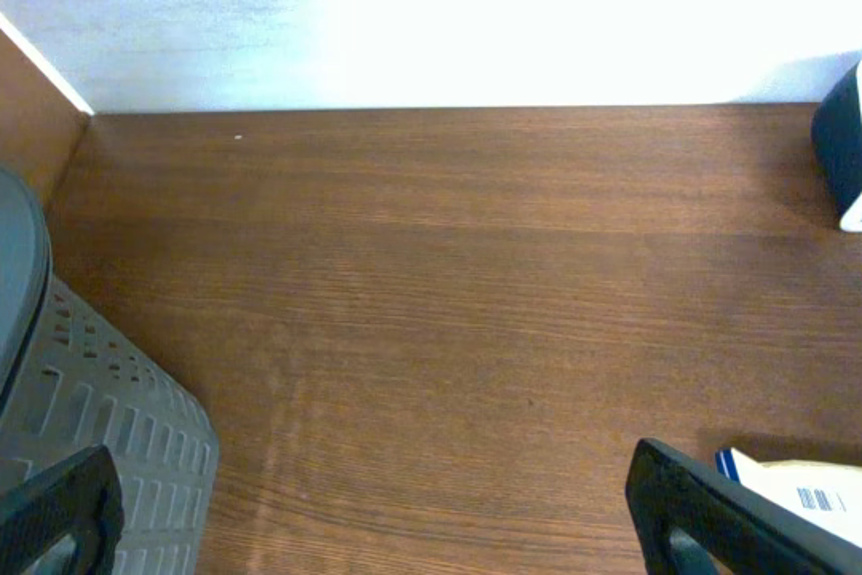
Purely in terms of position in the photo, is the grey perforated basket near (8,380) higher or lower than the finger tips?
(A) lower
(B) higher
(B) higher
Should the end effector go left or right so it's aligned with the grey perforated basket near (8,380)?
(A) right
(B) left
(B) left
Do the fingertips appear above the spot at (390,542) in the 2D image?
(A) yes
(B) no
(A) yes
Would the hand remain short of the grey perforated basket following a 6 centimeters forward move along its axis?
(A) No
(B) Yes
(B) Yes
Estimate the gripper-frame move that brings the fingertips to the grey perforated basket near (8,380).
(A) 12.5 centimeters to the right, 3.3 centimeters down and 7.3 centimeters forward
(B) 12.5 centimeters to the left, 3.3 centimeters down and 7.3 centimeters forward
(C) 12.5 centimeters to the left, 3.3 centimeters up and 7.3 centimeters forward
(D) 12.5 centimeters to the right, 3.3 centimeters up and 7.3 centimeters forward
(B) 12.5 centimeters to the left, 3.3 centimeters down and 7.3 centimeters forward
